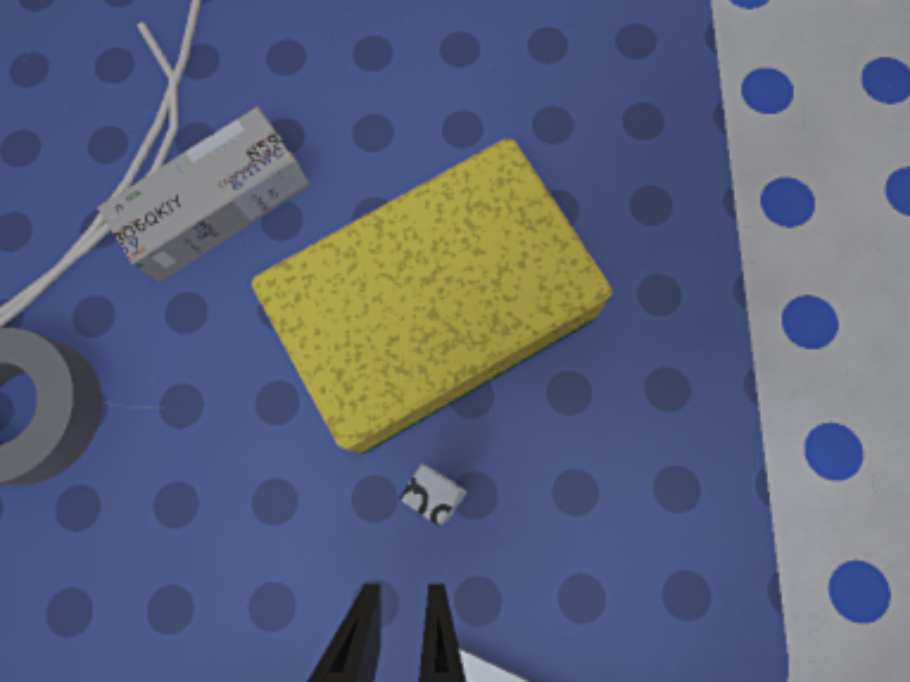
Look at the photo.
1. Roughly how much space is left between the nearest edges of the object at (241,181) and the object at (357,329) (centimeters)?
3.7
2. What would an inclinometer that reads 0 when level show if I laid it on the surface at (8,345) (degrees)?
0
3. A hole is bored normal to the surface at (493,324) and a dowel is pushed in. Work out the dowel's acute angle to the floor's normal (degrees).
0
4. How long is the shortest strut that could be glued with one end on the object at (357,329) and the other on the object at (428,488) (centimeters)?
1.9
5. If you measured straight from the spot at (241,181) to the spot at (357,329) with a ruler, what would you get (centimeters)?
8.1
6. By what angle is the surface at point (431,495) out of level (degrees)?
0
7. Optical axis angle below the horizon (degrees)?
77
